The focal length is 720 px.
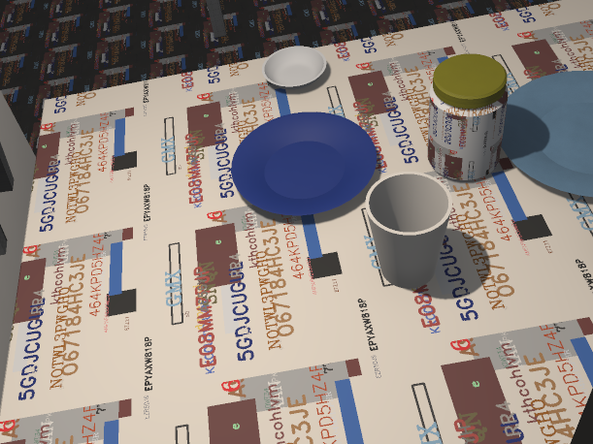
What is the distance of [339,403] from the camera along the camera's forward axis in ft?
1.916

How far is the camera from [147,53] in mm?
2147

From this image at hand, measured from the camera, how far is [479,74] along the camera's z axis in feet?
2.161

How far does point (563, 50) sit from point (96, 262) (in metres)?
0.569

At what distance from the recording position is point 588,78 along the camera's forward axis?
2.562 feet

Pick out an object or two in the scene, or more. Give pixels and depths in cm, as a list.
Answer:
- cup (409, 213): 64.8 cm
- bowl (294, 67): 86.6 cm
- jar (467, 116): 65.4 cm
- plate (304, 163): 75.9 cm

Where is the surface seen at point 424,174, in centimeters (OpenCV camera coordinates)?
(10.8, -4.0, 61.4)

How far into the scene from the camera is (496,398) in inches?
22.57

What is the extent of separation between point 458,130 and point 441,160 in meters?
0.049

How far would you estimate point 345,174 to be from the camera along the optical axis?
740 mm

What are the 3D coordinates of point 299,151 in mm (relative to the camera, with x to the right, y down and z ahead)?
(3, -75, 771)

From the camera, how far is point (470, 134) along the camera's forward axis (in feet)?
2.195

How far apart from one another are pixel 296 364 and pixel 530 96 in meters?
0.390

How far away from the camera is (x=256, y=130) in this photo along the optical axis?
2.564 feet
